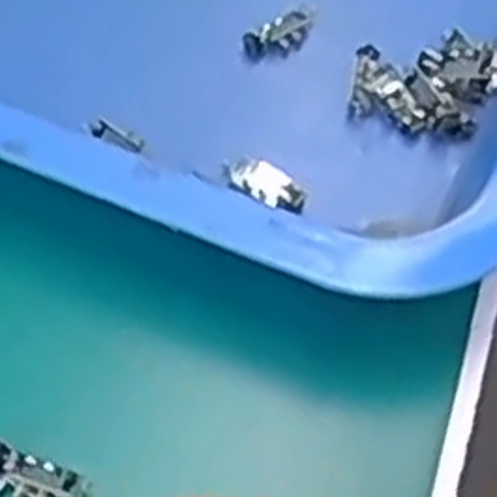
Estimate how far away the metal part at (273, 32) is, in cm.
39.9
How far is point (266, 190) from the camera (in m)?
0.37
